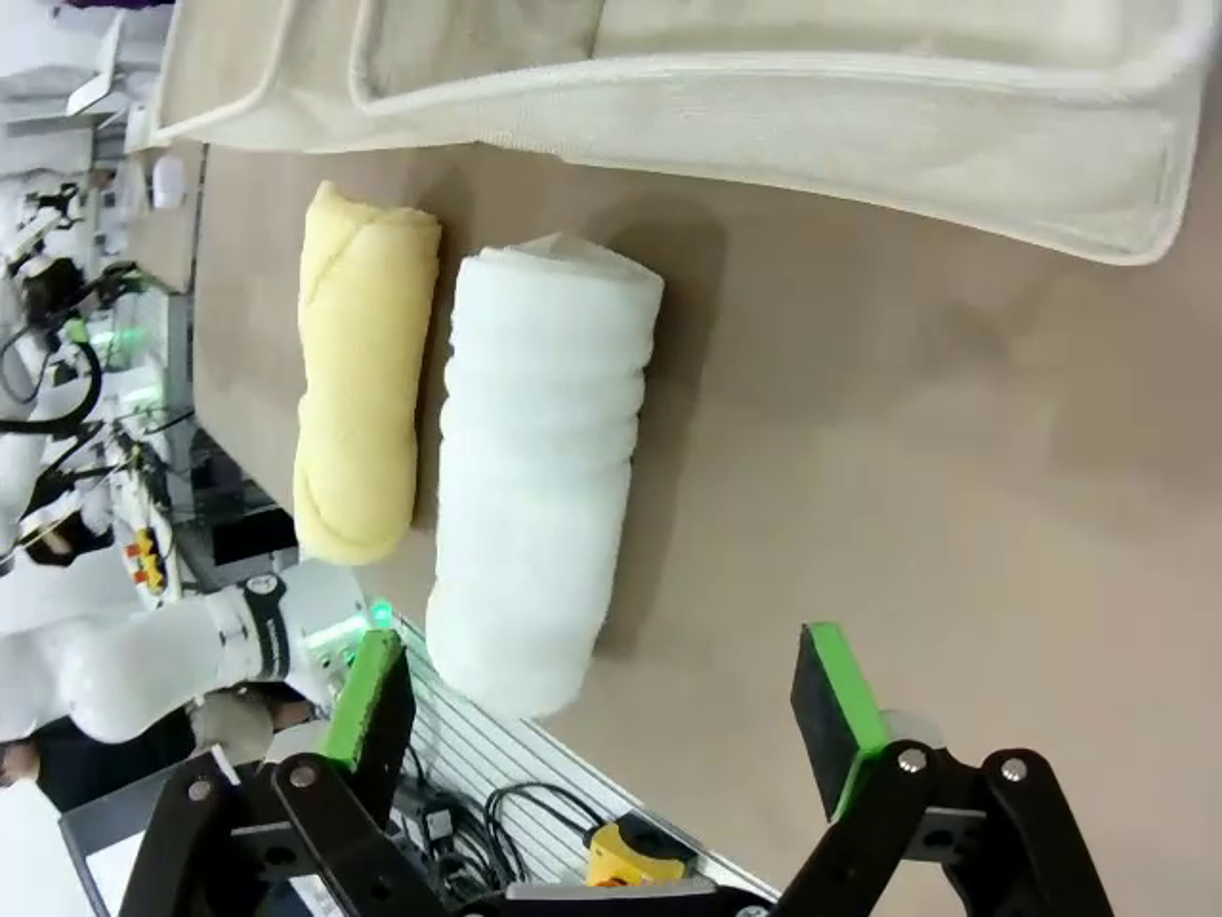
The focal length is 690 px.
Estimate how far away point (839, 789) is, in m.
0.108
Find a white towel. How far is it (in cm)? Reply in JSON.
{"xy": [533, 480], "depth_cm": 26.9}
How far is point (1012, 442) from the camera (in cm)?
20.9
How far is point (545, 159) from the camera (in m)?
0.328
